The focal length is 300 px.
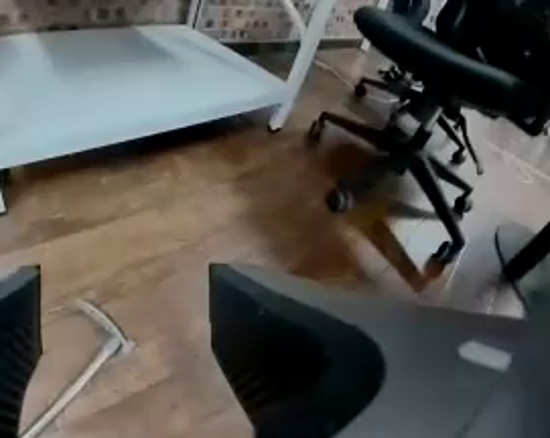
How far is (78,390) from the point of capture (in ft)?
1.310

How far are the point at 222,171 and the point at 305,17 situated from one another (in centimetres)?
146.1

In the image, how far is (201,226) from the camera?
71.2 cm

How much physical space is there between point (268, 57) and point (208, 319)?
5.118 ft

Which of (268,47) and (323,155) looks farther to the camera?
(268,47)

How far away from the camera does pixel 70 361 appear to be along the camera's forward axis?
41.8 centimetres

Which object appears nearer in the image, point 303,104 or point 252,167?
point 252,167

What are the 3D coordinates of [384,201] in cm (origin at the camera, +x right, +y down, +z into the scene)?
(35.4, -4.5, 107.8)

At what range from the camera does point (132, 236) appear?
61.2 cm

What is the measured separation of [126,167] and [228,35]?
3.421 ft

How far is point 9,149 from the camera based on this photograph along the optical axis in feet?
1.268

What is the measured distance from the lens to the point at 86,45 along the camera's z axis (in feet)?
2.300

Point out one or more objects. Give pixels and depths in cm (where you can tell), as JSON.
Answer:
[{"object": "office chair", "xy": [435, 65]}, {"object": "handle", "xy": [84, 378], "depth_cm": 41.2}]

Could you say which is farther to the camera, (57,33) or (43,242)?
(57,33)

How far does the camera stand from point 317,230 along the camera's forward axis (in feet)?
2.835

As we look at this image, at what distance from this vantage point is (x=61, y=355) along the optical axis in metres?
0.415

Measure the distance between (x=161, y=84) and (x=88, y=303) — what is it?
559mm

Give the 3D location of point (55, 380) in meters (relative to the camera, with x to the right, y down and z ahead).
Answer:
(-0.297, 0.275, 0.391)
